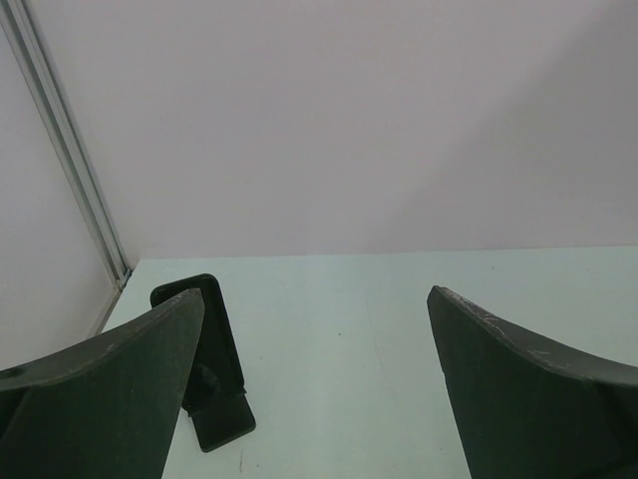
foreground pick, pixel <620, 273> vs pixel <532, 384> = Pixel <532, 384>
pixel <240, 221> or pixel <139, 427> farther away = Pixel <240, 221>
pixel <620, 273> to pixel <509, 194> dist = 25.7 centimeters
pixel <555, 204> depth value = 71.6 centimeters
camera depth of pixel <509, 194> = 69.9 centimeters
